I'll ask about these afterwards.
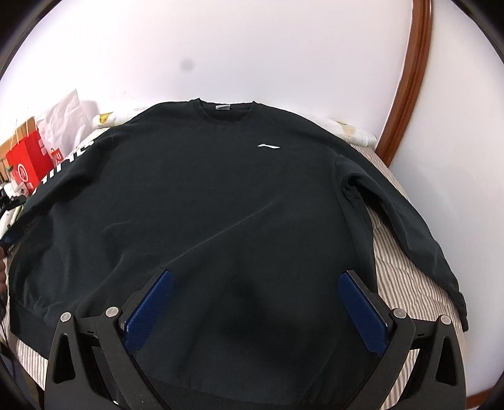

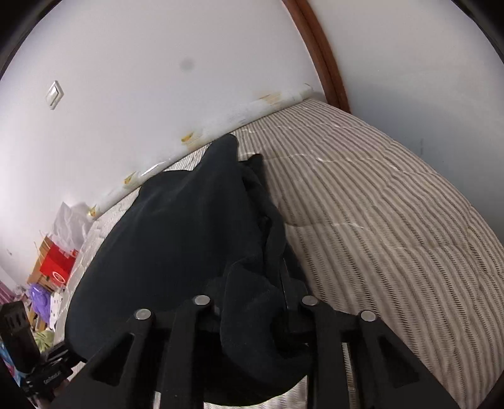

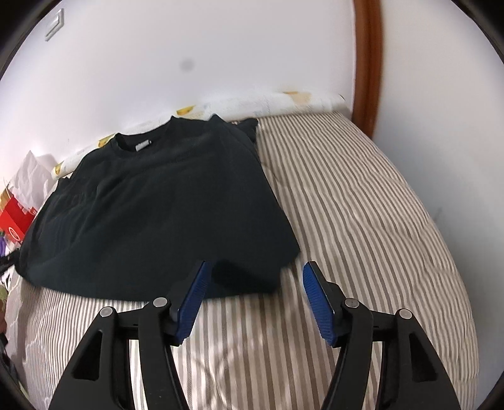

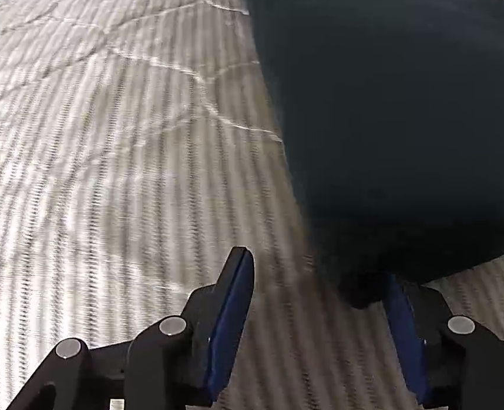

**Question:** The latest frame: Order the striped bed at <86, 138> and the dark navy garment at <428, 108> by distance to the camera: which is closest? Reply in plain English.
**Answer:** The dark navy garment, I think.

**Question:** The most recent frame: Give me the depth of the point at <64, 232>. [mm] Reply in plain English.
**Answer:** About 146 millimeters from the camera.

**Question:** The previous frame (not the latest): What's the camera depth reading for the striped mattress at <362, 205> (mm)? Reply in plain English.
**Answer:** About 204 millimeters from the camera.

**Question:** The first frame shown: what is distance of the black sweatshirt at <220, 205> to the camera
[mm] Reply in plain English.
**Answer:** Close to 269 millimeters.

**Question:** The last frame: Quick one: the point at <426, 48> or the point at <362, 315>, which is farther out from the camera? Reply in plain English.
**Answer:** My answer is the point at <426, 48>.

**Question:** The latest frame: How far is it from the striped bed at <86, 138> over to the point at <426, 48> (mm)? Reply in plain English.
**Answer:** It's about 188 millimeters.

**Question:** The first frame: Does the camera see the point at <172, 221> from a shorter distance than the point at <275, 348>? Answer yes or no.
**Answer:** no

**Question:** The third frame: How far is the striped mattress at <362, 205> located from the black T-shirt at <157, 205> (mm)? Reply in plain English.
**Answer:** 239 millimeters

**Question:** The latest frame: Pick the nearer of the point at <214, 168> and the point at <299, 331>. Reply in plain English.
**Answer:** Closer: the point at <299, 331>

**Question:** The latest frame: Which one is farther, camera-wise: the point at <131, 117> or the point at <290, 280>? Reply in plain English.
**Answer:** The point at <131, 117>, I'd say.

